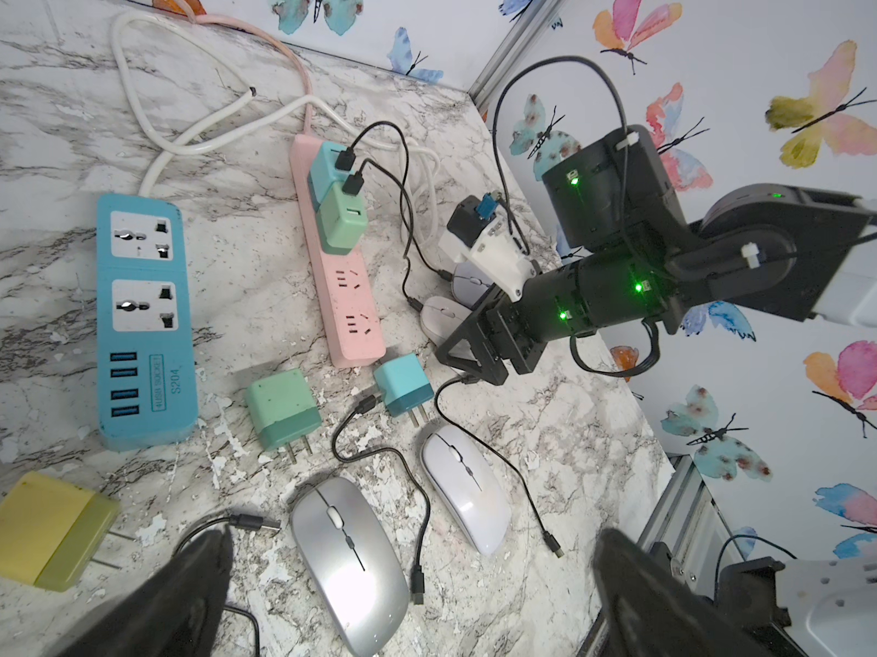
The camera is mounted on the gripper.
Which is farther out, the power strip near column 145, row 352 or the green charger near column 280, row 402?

green charger

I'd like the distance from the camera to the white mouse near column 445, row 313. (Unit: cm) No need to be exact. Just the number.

41

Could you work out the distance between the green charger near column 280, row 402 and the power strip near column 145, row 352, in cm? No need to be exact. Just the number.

9

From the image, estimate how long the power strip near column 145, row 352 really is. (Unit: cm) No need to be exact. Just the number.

16

